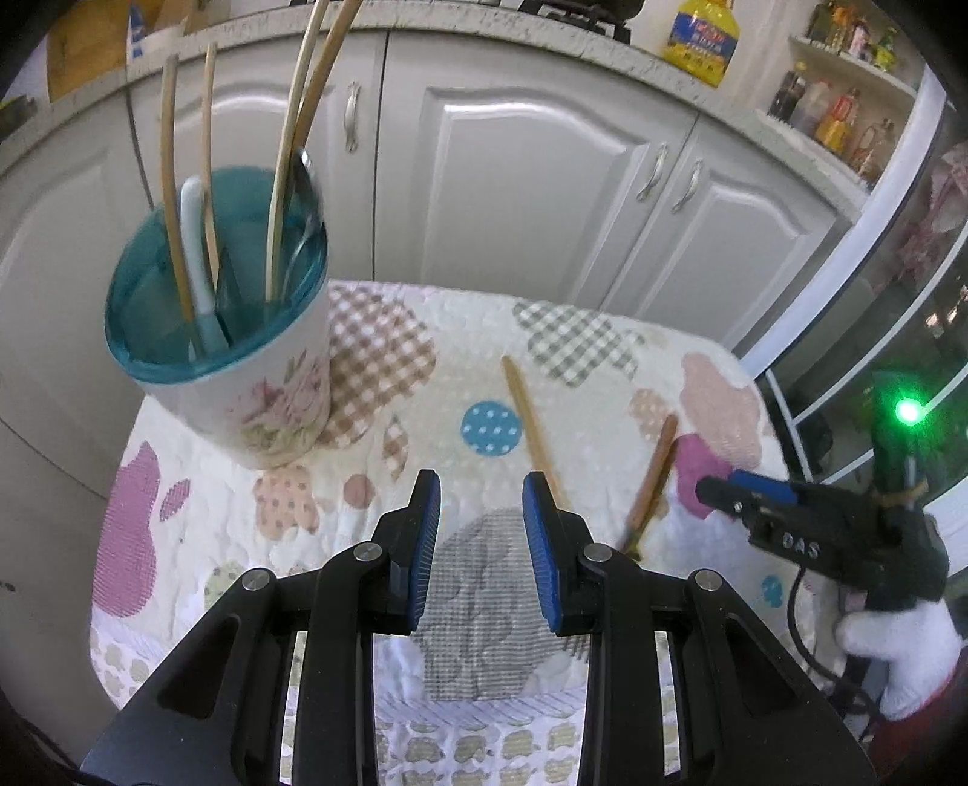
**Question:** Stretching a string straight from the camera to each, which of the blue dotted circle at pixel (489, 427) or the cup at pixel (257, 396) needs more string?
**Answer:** the blue dotted circle

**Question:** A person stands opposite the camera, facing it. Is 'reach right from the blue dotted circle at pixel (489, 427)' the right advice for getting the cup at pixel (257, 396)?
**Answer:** yes

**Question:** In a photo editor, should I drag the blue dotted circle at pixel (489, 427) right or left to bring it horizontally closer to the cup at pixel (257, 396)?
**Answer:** left

